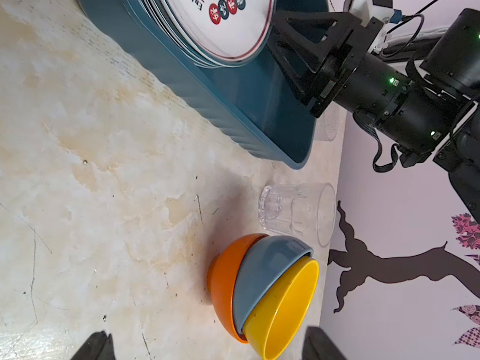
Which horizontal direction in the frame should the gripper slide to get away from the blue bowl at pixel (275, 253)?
left
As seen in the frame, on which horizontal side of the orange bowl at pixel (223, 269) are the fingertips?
left
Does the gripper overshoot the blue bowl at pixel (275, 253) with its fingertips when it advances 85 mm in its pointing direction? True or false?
false
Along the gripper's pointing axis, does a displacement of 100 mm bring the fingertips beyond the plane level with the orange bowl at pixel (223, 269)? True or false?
false
